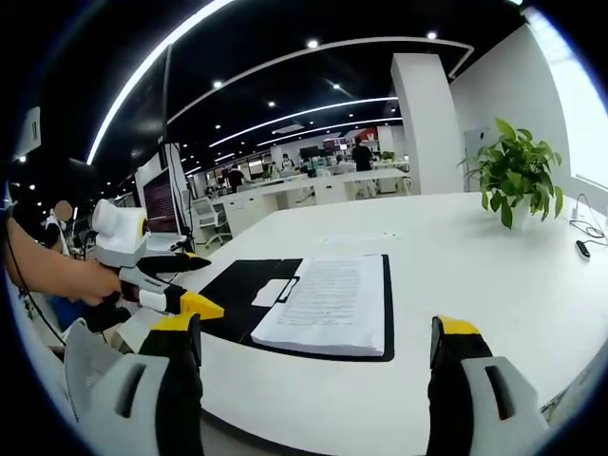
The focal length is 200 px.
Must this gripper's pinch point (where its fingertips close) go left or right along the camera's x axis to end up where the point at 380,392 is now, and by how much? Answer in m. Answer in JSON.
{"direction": "right", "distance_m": 0.079}

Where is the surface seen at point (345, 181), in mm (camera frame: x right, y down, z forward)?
(416, -643, 2433)

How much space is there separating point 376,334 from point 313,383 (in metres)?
0.11

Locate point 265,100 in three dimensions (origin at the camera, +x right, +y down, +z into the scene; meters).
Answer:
(-1.066, -3.051, 3.783)

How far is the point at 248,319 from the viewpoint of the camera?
36.0cm

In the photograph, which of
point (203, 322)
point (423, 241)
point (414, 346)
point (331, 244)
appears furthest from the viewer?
point (331, 244)

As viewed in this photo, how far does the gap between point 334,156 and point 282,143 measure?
79.49 inches

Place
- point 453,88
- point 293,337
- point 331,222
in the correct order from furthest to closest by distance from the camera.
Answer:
point 453,88 → point 331,222 → point 293,337

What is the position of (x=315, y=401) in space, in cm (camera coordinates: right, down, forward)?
(0.5, 20.8, 18.4)

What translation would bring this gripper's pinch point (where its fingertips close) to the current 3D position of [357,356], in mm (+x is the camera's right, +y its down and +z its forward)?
(61, 114, 116)

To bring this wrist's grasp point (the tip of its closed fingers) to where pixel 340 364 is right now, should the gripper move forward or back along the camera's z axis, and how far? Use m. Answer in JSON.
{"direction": "forward", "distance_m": 0.110}

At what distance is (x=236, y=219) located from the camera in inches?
115.93

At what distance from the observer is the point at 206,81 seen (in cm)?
228.9

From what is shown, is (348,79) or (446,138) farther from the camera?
(348,79)

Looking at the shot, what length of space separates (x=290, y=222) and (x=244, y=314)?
654 mm

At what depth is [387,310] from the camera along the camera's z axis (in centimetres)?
31.6

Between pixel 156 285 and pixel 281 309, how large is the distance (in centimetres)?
24.7

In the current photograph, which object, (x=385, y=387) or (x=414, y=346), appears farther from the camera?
(x=414, y=346)

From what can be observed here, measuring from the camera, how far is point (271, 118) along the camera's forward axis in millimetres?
4801

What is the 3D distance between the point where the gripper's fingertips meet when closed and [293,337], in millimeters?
192

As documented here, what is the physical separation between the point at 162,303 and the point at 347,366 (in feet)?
0.80

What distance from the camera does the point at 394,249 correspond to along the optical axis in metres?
0.52

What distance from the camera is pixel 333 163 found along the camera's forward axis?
470.8 centimetres

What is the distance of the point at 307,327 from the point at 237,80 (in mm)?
3475

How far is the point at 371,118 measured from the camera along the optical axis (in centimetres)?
552.6

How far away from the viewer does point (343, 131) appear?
19.173ft

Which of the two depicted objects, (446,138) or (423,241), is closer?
(423,241)
